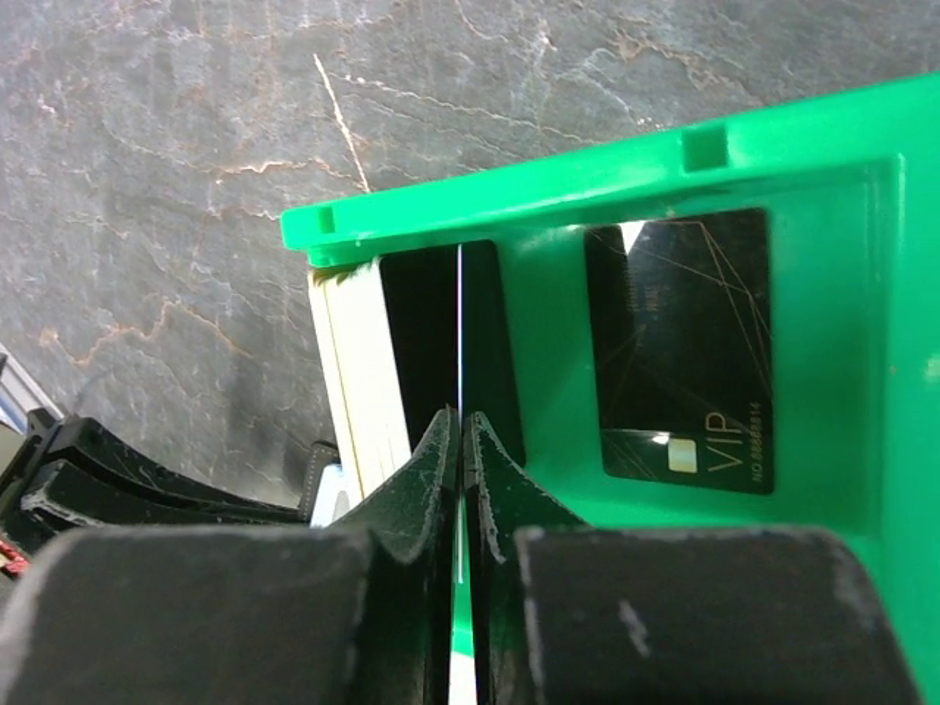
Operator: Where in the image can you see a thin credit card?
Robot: <460, 323>
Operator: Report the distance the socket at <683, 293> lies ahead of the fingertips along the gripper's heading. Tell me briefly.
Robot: No socket in view, so I can't say.
